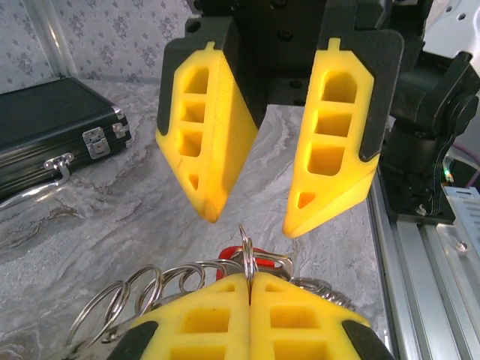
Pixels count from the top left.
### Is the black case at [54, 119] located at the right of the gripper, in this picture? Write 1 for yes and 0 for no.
0

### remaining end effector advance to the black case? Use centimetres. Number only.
31.2

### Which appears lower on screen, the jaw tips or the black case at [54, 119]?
the jaw tips

